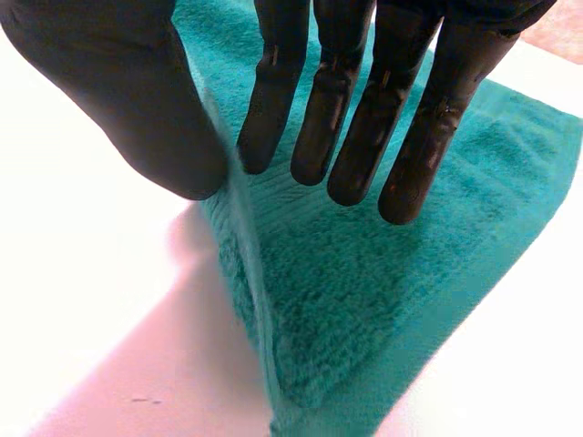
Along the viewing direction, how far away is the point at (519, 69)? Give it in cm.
52.5 centimeters

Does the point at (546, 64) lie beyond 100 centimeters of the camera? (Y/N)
N

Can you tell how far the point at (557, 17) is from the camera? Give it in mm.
565 millimeters

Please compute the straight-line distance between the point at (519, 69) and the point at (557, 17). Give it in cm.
13.6 centimeters

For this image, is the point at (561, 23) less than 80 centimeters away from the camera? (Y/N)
Y

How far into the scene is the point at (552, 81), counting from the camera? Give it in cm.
51.8 centimeters

